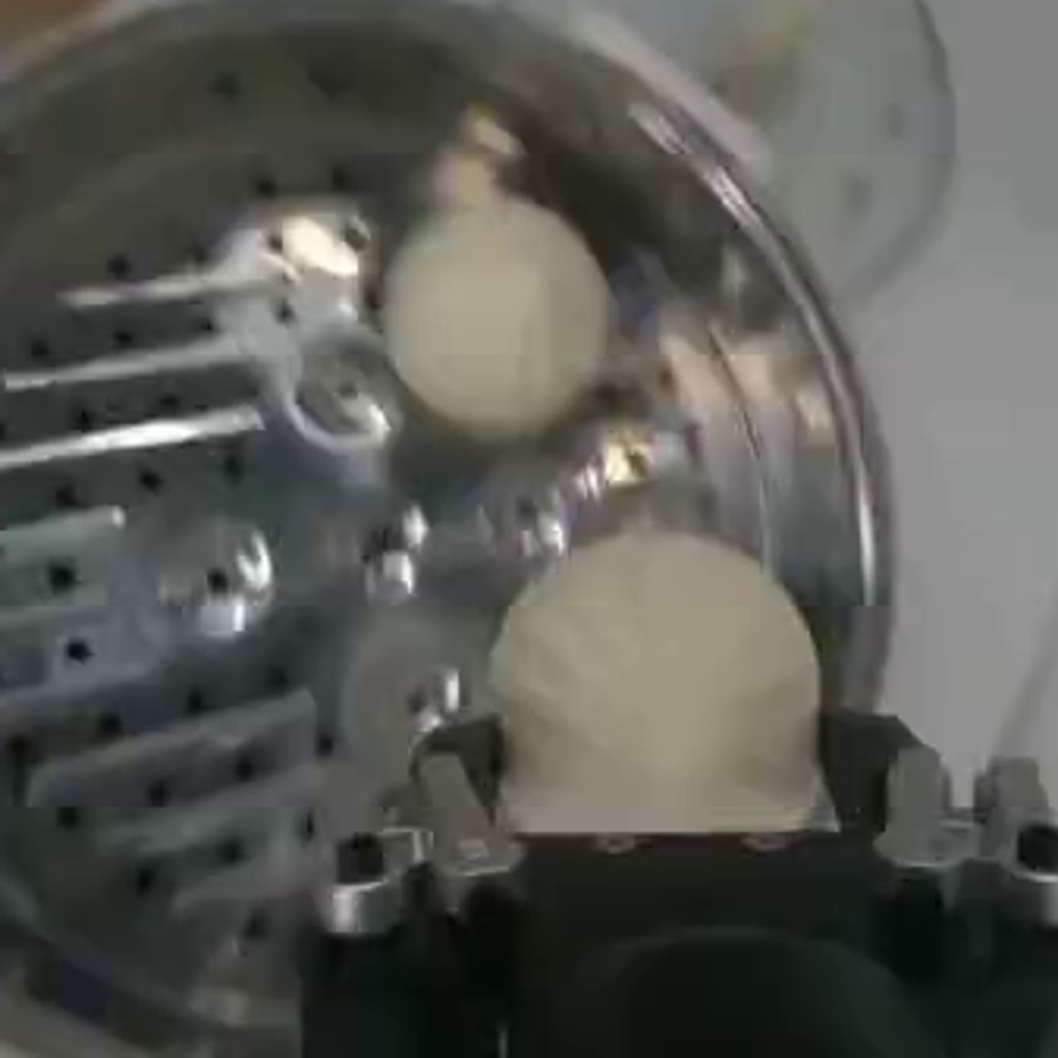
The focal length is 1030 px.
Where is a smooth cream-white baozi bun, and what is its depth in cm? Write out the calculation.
Location: (494, 277)
Opposite edges: (415, 233), (575, 393)
Span in pixels = √((575 - 415)² + (393 - 233)²) = 226 px
Actual span ≈ 7.0 cm
Distance from the camera = focal length × actual span / span in pixels = 1030 × 7.0 / 226 = 31.9 cm
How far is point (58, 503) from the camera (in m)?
0.304
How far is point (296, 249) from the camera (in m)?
0.340
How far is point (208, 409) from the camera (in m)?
0.323
